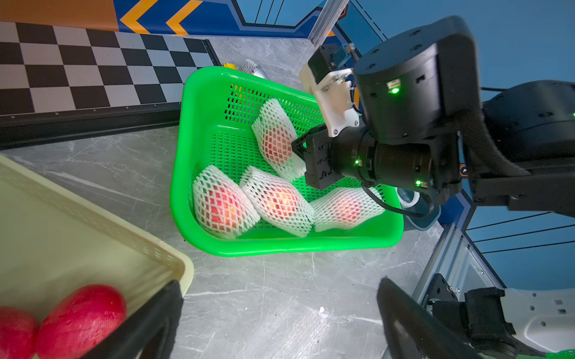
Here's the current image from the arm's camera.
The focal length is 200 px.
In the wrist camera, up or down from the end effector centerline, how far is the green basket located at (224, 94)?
up by 51mm

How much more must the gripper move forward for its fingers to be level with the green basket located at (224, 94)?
296mm

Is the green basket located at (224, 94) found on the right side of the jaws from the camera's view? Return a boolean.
false

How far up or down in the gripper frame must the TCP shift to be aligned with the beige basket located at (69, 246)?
down by 80mm

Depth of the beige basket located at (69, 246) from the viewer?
227mm

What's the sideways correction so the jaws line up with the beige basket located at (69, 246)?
left by 240mm

